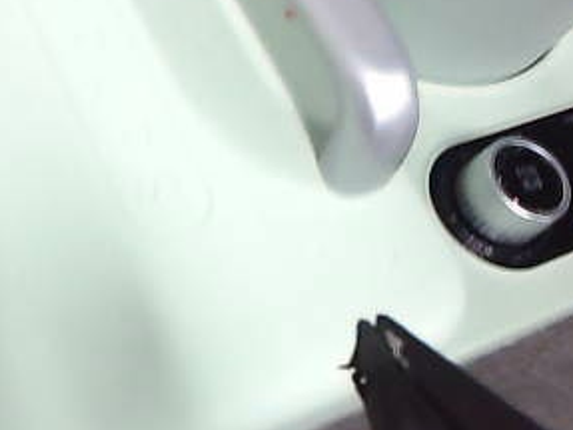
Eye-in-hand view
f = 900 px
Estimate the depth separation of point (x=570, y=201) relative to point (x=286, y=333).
Roughly 8.1 cm farther from the camera.
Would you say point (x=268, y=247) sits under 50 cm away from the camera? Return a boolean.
true
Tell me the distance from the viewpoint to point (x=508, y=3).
31.8 cm from the camera.
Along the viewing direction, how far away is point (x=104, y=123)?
That's 25.5 cm.
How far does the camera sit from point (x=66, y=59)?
Looks like 26.0 cm.
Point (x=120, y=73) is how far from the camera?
About 26.5 cm from the camera.
